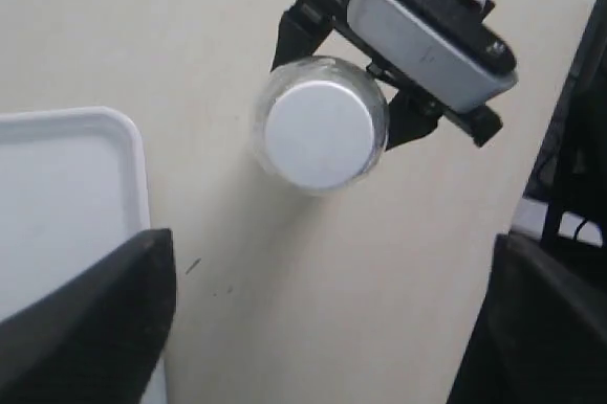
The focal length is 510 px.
Query: left/right + up/down from the gripper axis to the cap at (318,134)
Result: left by 0.7 centimeters and up by 0.5 centimeters
Query: Could you tell me how far to the left or right the tray at (63,187) is from the fingers?
[a] left by 19.4 centimeters [b] right by 19.4 centimeters
Result: a
Query: Estimate the camera's range to the cap at (318,134).
[a] 18.9 centimeters [b] 37.0 centimeters
Result: a
Query: How far back from the lens is the tray at (63,187)?
[a] 37.1 centimeters [b] 73.0 centimeters [c] 26.5 centimeters [d] 52.1 centimeters
Result: a
